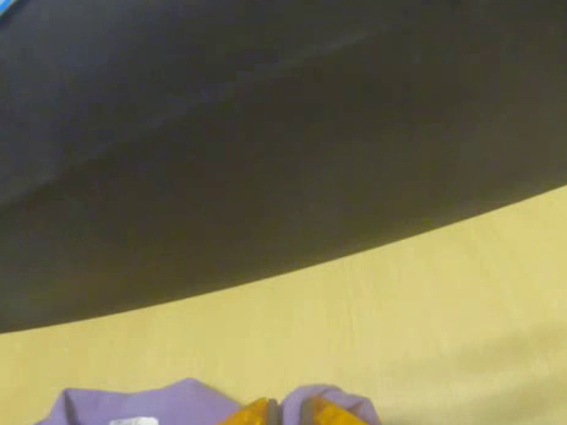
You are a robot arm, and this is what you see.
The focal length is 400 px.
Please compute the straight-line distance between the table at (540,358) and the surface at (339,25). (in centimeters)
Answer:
The table at (540,358) and the surface at (339,25) sit about 26.7 cm from each other.
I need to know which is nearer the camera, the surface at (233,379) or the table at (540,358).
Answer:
The surface at (233,379) and the table at (540,358) differ in depth, and the closer of them is the table at (540,358).
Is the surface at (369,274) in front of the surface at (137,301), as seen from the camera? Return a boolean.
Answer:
True
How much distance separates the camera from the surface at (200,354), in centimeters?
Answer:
The estimated depth of the surface at (200,354) from the camera is 30.6 cm.
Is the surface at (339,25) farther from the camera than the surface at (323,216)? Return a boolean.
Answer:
False
